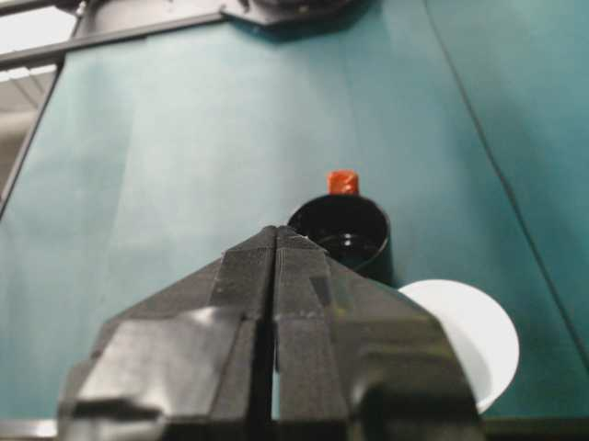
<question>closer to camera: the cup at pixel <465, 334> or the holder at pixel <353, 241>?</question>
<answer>the cup</answer>
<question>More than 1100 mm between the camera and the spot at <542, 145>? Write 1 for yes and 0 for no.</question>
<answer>0</answer>
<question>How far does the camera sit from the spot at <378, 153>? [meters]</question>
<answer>about 0.519 m</answer>
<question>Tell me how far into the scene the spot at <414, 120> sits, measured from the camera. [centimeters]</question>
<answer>about 54.4 cm</answer>
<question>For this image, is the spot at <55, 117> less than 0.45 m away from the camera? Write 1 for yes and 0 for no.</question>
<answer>0</answer>
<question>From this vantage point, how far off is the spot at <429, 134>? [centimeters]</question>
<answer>about 52.6 cm</answer>
